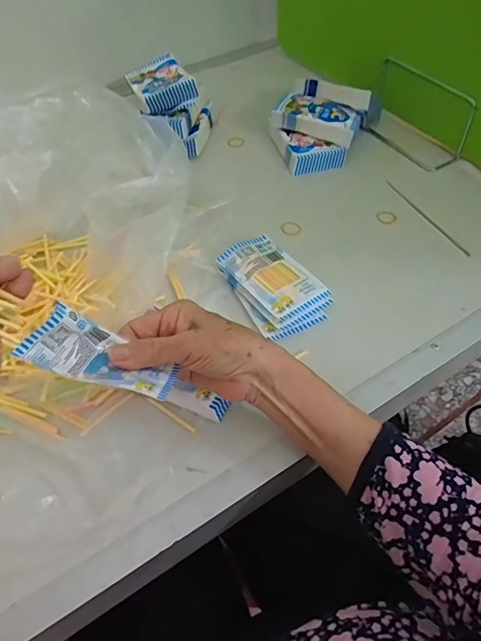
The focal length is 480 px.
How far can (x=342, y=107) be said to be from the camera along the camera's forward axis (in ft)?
2.00

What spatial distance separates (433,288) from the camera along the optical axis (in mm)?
485

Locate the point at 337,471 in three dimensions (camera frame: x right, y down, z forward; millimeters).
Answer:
(71, 110, 350)

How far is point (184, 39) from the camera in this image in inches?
35.66

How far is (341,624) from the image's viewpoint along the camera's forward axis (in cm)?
34.8

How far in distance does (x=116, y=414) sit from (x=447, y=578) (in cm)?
26.8

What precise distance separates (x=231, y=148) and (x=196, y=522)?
0.47 meters

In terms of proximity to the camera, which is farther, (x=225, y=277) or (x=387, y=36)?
(x=387, y=36)

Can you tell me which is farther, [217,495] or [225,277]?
[225,277]

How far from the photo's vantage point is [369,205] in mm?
550

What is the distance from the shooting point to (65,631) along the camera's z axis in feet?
1.10

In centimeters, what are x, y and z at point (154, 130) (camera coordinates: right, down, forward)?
(-8.8, -19.5, 49.0)

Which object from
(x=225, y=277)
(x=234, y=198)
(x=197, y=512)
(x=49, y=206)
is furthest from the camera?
(x=234, y=198)

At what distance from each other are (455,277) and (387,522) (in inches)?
10.28

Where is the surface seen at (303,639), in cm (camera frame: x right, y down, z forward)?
(4.6, 23.0, 34.6)

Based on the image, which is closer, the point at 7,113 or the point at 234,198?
the point at 7,113

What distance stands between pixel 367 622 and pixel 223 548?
0.726 feet

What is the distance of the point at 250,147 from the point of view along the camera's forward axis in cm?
63.2

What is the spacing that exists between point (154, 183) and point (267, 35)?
558mm

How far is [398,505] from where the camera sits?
1.068 ft

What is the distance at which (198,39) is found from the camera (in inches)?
35.18

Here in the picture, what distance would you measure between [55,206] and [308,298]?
0.814ft

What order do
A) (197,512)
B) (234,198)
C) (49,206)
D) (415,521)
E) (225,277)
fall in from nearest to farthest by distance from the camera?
1. (415,521)
2. (197,512)
3. (49,206)
4. (225,277)
5. (234,198)
